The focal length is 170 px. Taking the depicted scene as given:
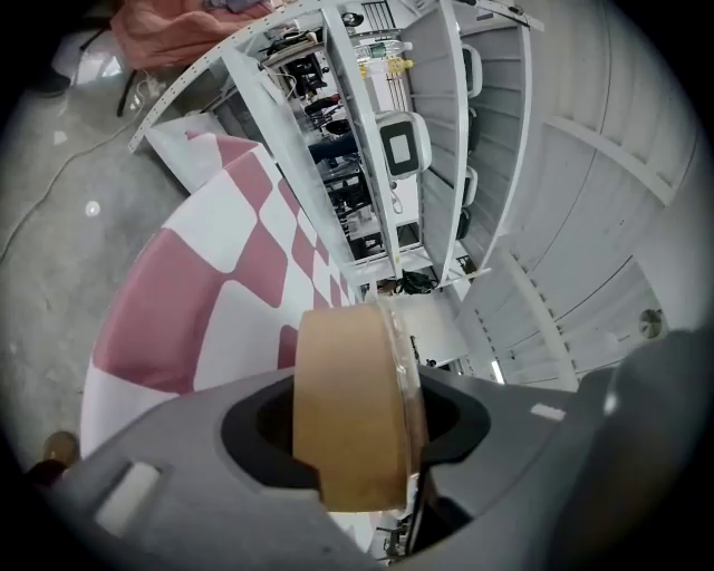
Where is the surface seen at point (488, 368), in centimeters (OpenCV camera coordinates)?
(361.3, 236.3, 364.9)

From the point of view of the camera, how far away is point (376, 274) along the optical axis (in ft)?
7.072

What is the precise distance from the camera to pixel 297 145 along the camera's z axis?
77.6cm

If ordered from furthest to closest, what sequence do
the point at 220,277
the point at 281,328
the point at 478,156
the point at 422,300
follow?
the point at 422,300, the point at 478,156, the point at 281,328, the point at 220,277

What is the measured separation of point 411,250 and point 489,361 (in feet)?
13.278

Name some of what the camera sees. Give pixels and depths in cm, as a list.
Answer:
- table [213,280]: 11.9 cm

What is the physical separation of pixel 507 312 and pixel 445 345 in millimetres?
2836

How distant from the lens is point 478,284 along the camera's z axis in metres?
3.549

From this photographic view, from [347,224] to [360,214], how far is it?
47.3 cm

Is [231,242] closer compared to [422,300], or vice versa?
[231,242]

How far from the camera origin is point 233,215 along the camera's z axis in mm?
152

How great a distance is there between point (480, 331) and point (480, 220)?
12.688 feet

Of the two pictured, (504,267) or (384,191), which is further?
(504,267)

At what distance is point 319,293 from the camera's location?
32.1 cm

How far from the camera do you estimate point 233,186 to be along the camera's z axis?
15.5 cm

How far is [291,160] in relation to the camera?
0.650 metres

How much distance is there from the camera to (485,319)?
3541 mm

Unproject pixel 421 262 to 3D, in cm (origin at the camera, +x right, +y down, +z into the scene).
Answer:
(81.2, -25.6, 203.6)
